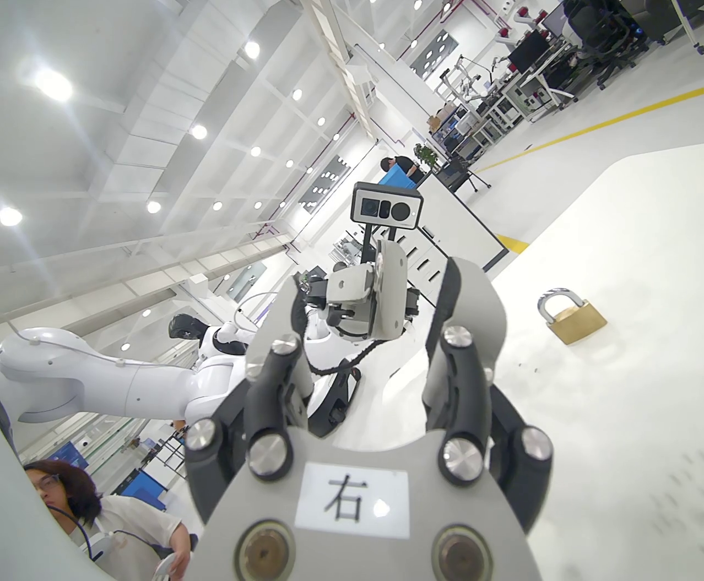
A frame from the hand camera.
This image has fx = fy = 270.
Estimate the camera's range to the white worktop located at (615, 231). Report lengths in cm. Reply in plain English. Along the camera's viewing axis, the white worktop located at (615, 231) is 29.7 centimeters out.
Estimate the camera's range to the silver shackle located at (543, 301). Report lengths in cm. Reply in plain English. Along the camera's viewing axis, the silver shackle located at (543, 301) is 25.4 centimeters out.
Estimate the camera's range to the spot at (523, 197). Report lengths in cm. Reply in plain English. Along the camera's viewing axis, the spot at (523, 197) is 252.0 centimeters out.
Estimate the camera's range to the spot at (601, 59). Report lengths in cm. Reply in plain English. Along the camera's viewing axis, the spot at (601, 59) is 263.0 centimeters out.
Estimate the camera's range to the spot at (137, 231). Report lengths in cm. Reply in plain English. Along the camera's viewing axis, the spot at (137, 231) is 382.4 centimeters out.
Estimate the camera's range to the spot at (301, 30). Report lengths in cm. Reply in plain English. Along the camera's viewing axis, the spot at (301, 30) is 341.9 centimeters out.
